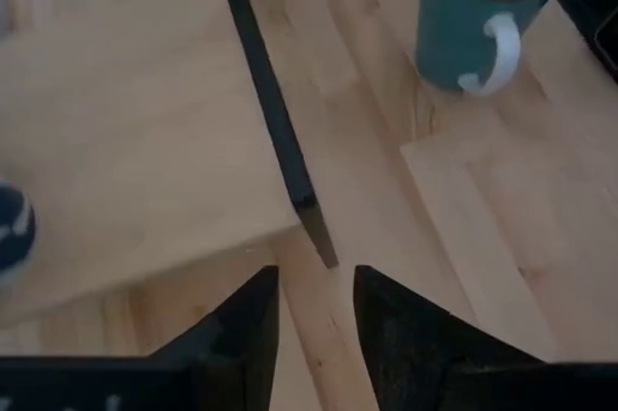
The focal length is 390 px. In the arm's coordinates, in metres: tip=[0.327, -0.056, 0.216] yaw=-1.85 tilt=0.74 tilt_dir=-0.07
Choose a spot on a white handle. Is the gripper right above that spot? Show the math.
White handle: pixel (502, 30)
Going straight down, the gripper lands at: (352, 341)
Offset right in the image ~ 0.116 m
Offset up in the image ~ 0.193 m
Image right, in the arm's axes = (cos(yaw), sin(yaw)) = (cos(-1.85), sin(-1.85)) = (-0.276, -0.961)
Image up, in the arm's axes = (-sin(yaw), cos(yaw)) = (0.961, -0.276)
Move = offset right * image right + offset up * image up = 0.116 * (-0.276, -0.961) + 0.193 * (0.961, -0.276) = (0.153, -0.165) m
Target = tip + move = (0.327, -0.056) + (0.153, -0.165) = (0.480, -0.221) m
Distance to move = sqrt(0.153**2 + (-0.165)**2) = 0.225 m
Lined up (within 0.02 m)? 0.225 >= 0.02, so no
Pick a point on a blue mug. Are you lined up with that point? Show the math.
Blue mug: pixel (469, 29)
Going straight down, the gripper lands at: (352, 341)
Offset right in the image ~ 0.102 m
Offset up in the image ~ 0.210 m
Image right, in the arm's axes = (cos(yaw), sin(yaw)) = (cos(-1.85), sin(-1.85)) = (-0.276, -0.961)
Image up, in the arm's axes = (-sin(yaw), cos(yaw)) = (0.961, -0.276)
Move = offset right * image right + offset up * image up = 0.102 * (-0.276, -0.961) + 0.210 * (0.961, -0.276) = (0.174, -0.156) m
Target = tip + move = (0.327, -0.056) + (0.174, -0.156) = (0.501, -0.212) m
Distance to move = sqrt(0.174**2 + (-0.156)**2) = 0.234 m
Lined up (within 0.02 m)? 0.234 >= 0.02, so no
